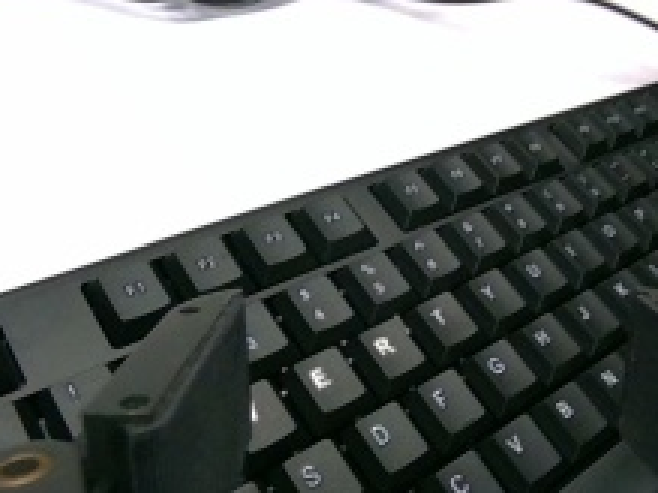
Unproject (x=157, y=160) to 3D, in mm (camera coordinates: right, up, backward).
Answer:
(-54, 27, -217)

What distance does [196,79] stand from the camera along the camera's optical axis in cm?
24.7

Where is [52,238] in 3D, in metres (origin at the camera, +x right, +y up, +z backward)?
(-0.076, 0.002, -0.189)

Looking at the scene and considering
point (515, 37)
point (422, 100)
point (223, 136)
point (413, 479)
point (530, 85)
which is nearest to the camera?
point (413, 479)

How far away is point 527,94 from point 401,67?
2.31 inches

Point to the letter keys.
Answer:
(398, 425)

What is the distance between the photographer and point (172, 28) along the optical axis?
264 mm

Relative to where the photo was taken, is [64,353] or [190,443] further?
[64,353]

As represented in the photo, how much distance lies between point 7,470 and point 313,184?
0.164m

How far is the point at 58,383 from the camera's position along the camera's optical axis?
0.138 metres

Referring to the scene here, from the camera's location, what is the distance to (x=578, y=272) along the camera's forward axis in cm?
19.2

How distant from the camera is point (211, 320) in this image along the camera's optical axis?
9.2cm

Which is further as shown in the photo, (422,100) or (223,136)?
(422,100)

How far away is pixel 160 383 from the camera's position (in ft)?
0.246

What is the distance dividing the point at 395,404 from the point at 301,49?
6.76 inches

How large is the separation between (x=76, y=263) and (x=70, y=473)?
127 mm

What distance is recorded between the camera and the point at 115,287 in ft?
0.512

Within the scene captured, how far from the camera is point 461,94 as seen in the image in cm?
27.8
